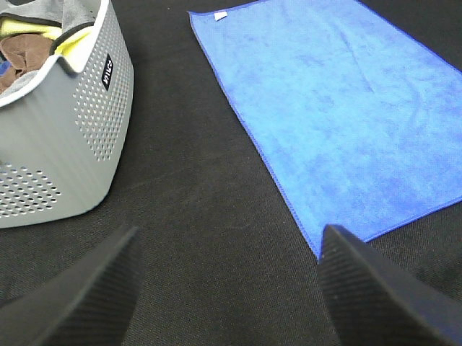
Query: side-to-side offset of the basket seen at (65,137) from fingertips
[1] 16.6cm to the right [2] 16.6cm to the left
Result: 2
Query: fingertips to the towel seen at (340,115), forward component along the tool axis only?
[1] 39.8cm [2] 23.6cm [3] 67.1cm
Result: 1
Query: How far should the end effector advance along its axis to be level with the basket?
[1] 13.8cm [2] 25.4cm
Result: 2
Query: How far do the fingertips need to slide left or right to match up with the towel?
[1] 16.5cm to the left [2] 16.5cm to the right
Result: 2
